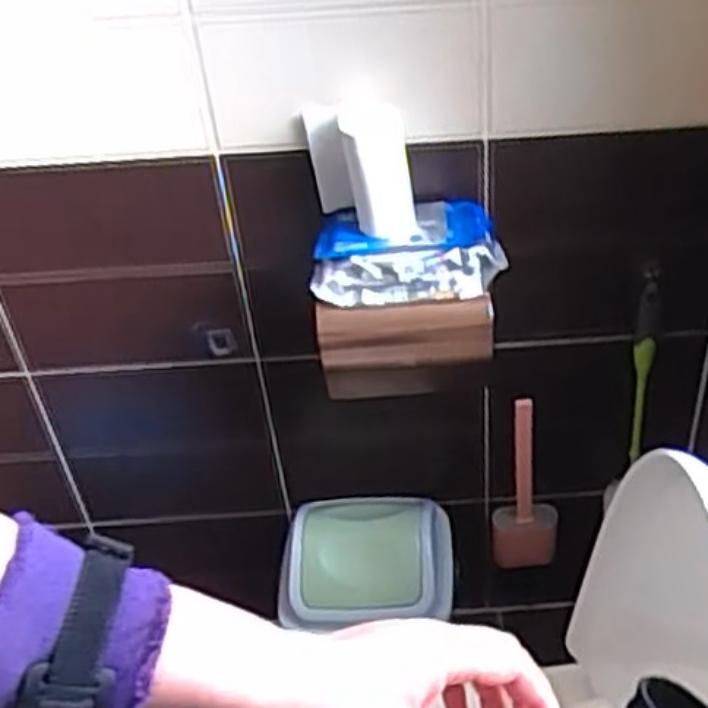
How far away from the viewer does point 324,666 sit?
1.440 feet

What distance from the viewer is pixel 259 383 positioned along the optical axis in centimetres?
129.5

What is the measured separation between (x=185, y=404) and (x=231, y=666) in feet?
3.033

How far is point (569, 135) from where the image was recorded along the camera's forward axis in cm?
105.5

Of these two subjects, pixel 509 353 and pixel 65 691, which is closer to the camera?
pixel 65 691

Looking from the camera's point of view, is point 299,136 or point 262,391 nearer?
point 299,136

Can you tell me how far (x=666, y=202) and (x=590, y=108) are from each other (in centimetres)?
16.0

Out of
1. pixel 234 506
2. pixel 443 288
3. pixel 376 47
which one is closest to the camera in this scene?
pixel 376 47

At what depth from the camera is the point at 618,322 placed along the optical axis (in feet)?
3.957

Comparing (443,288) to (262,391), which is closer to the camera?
(443,288)

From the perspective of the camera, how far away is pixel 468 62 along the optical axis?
0.989m

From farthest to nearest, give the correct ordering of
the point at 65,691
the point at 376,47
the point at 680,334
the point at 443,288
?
1. the point at 680,334
2. the point at 443,288
3. the point at 376,47
4. the point at 65,691

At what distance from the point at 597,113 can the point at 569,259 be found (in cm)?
20.5

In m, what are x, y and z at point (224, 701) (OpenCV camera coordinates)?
(-0.056, 0.153, 0.425)

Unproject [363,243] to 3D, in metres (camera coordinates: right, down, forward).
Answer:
(0.012, -0.122, 1.059)

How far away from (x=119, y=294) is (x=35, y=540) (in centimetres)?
82.1

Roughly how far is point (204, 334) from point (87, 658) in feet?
2.834

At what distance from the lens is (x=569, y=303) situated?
120.9 cm

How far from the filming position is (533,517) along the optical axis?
1419 mm

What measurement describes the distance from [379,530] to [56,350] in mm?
494

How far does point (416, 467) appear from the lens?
1.427m

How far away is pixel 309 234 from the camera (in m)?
1.167

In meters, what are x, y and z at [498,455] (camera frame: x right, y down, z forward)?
(0.207, 0.145, 1.349)
